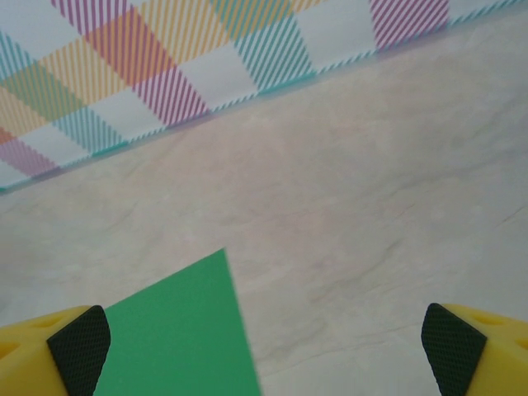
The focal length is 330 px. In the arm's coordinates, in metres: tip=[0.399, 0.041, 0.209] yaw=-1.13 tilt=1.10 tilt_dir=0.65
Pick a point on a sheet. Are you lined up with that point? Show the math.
Sheet: at (177, 338)
Going straight down, the gripper lands at: (368, 381)
Offset right in the picture ~ -0.180 m
Offset up in the picture ~ 0.046 m
Picture right, in the arm's axes = (cos(yaw), sin(yaw)) = (cos(-1.13), sin(-1.13)) = (0.427, -0.904)
Picture up, in the arm's axes = (-sin(yaw), cos(yaw)) = (0.904, 0.427)
Move = offset right * picture right + offset up * picture up = -0.180 * (0.427, -0.904) + 0.046 * (0.904, 0.427) = (-0.035, 0.182) m
New position = tip + move = (0.399, 0.041) + (-0.035, 0.182) = (0.364, 0.223) m
Length of the move = sqrt((-0.035)**2 + 0.182**2) = 0.185 m
Lined up (within 0.02 m)? 0.185 >= 0.02, so no
